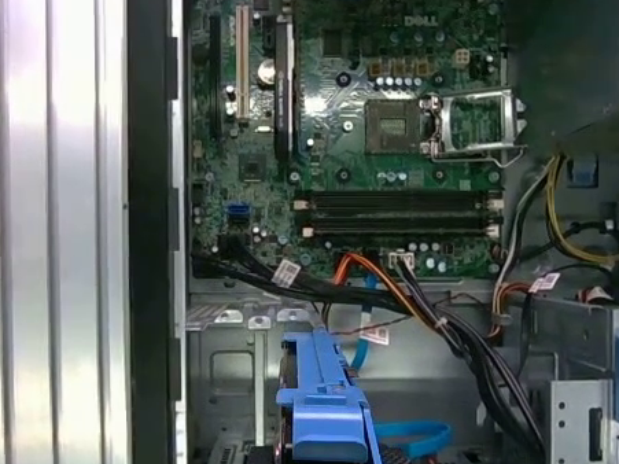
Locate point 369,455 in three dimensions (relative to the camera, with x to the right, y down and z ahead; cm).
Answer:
(1.5, 5.5, 13.1)

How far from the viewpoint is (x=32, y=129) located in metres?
0.44

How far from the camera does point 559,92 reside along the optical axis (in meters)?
0.37

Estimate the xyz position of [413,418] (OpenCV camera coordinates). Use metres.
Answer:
(0.086, 0.153, 0.443)

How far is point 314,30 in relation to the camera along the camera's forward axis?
435 mm

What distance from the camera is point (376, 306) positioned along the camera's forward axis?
37.8cm

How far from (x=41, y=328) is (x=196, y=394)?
0.455 feet

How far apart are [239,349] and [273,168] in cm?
14.7

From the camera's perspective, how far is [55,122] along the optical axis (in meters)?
0.44

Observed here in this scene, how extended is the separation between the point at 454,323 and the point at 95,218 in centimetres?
29.2

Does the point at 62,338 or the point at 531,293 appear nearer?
the point at 531,293

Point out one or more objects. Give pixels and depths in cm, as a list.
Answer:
- blue carrier (325, 428): 12.8 cm

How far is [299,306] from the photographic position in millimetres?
381

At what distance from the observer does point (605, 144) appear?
0.39m

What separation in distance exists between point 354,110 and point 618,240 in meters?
0.24

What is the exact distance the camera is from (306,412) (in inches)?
5.21

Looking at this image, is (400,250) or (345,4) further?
(345,4)

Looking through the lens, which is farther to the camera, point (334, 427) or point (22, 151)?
point (22, 151)
